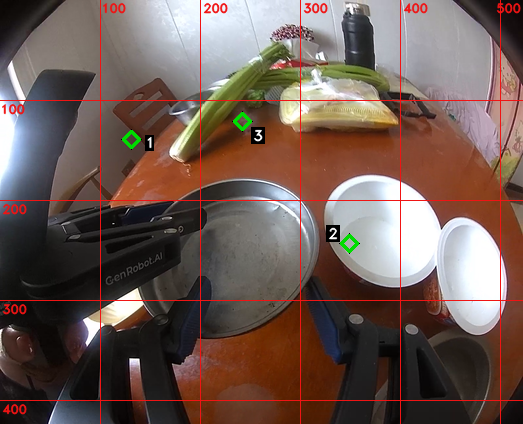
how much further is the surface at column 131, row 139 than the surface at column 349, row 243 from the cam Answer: roughly 0.828 meters
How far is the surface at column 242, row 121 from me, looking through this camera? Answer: roughly 0.399 meters
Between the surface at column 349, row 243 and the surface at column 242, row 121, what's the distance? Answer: roughly 0.355 meters
